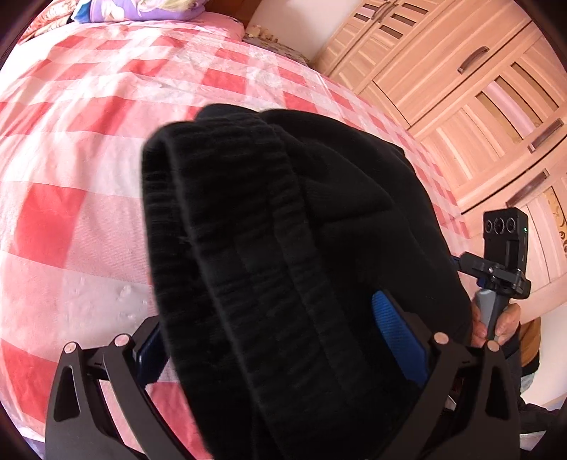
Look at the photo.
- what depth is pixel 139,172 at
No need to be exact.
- Approx. 13 centimeters.
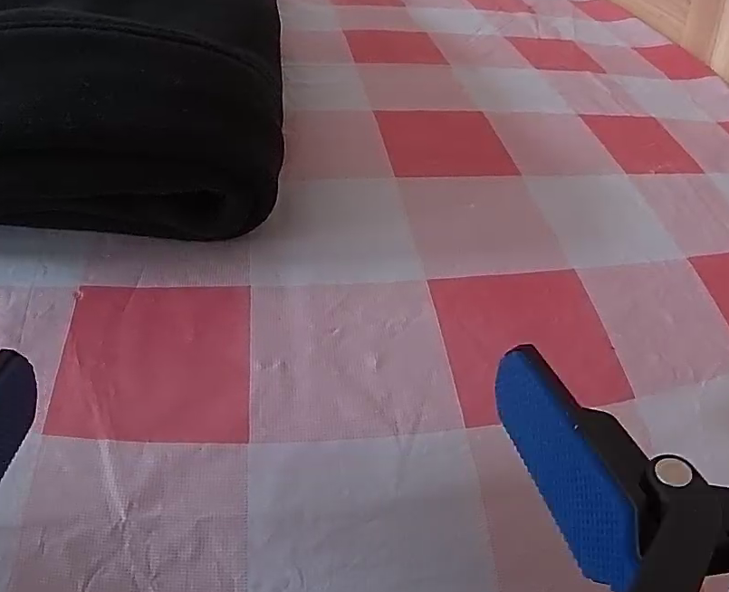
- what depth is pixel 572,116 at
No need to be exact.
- Approx. 28 centimeters.
